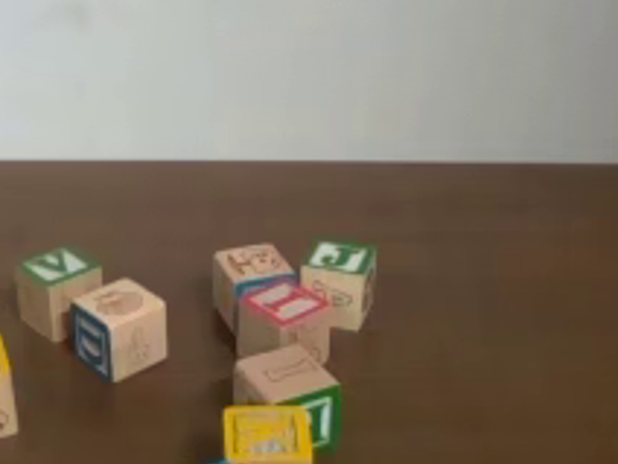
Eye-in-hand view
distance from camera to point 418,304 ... 48 cm
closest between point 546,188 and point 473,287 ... point 473,287
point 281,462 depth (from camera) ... 32 cm
